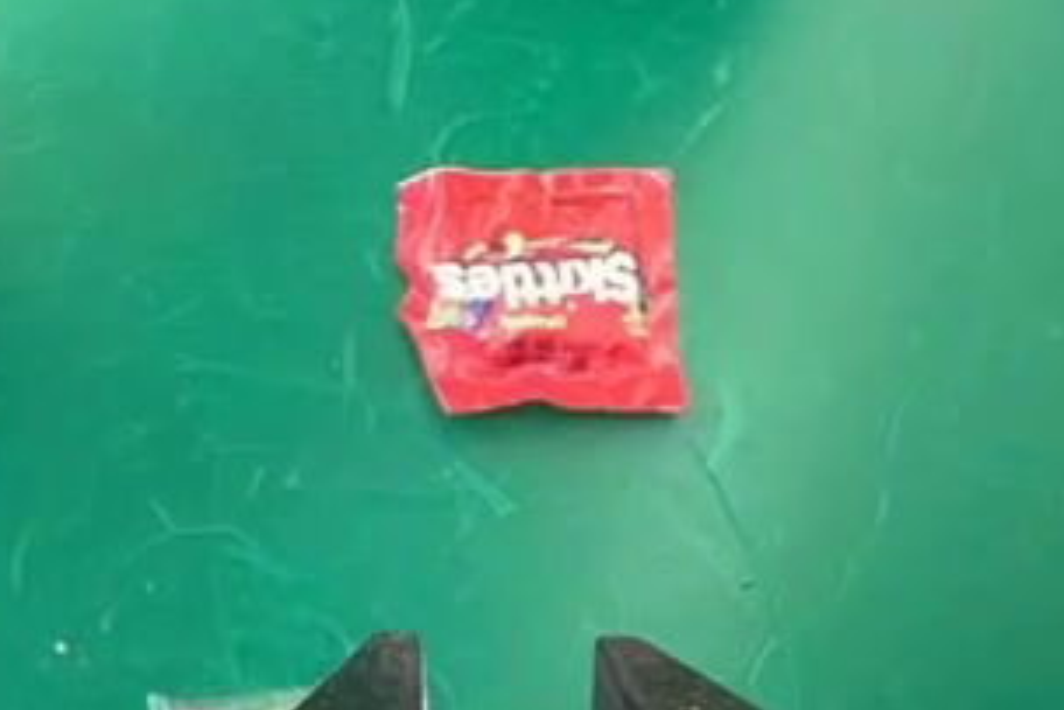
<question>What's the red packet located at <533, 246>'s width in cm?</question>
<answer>7.5 cm or so.</answer>
